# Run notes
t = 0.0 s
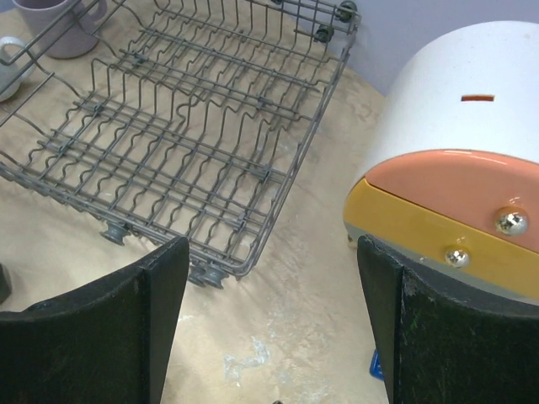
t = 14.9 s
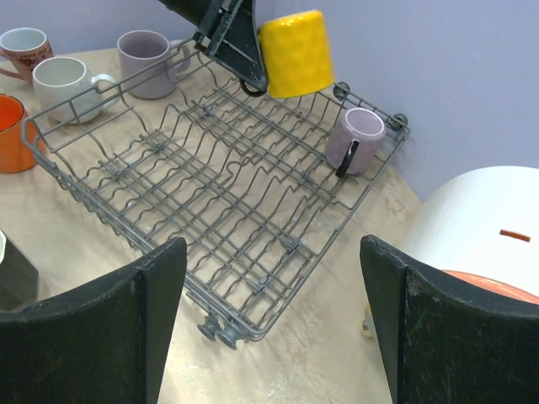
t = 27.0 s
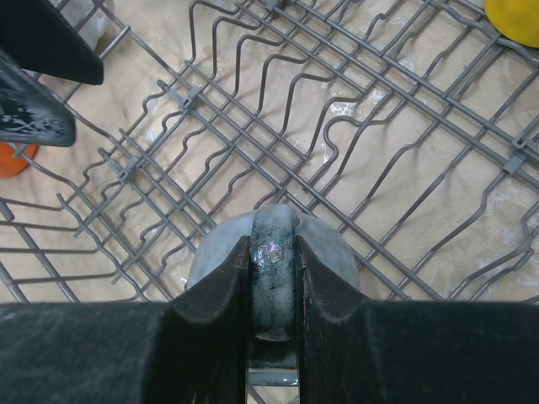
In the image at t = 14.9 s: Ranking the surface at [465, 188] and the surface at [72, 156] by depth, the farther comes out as the surface at [72, 156].
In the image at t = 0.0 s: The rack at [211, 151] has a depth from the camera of 50 centimeters.
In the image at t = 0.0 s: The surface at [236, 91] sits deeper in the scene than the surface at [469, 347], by 49 centimeters.
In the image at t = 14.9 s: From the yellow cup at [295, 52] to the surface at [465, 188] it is 24 centimeters.
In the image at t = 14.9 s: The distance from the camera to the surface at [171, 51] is 62 centimeters.
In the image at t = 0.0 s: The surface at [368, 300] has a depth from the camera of 13 centimeters.
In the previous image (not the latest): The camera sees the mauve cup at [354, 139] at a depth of 54 centimeters.
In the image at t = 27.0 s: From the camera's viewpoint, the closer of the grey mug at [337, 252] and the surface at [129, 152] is the grey mug at [337, 252].
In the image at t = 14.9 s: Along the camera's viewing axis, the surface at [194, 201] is 53 centimeters out.
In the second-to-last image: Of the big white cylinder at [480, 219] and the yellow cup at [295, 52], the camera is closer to the big white cylinder.
